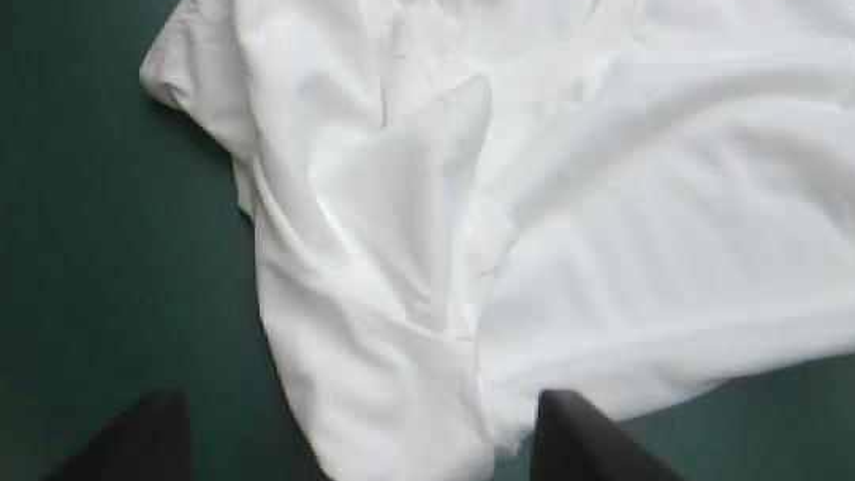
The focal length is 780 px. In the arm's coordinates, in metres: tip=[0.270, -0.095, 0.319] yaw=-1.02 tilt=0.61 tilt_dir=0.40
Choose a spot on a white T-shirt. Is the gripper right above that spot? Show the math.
White T-shirt: at (548, 140)
Where the gripper would land: (319, 438)
Offset right in the picture ≈ 0.117 m
Offset up in the picture ≈ 0.139 m
Picture right, in the arm's axes = (cos(yaw), sin(yaw)) = (cos(-1.02), sin(-1.02)) = (0.523, -0.852)
Picture up, in the arm's axes = (-sin(yaw), cos(yaw)) = (0.852, 0.523)
Move = offset right × picture right + offset up × picture up = 0.117 × (0.523, -0.852) + 0.139 × (0.852, 0.523) = (0.180, -0.027) m
New position = tip + move = (0.270, -0.095) + (0.180, -0.027) = (0.450, -0.122) m
Distance to move = √(0.180² + (-0.027)²) = 0.182 m
Lined up (within 0.02 m)? 0.182 ≥ 0.02, so no
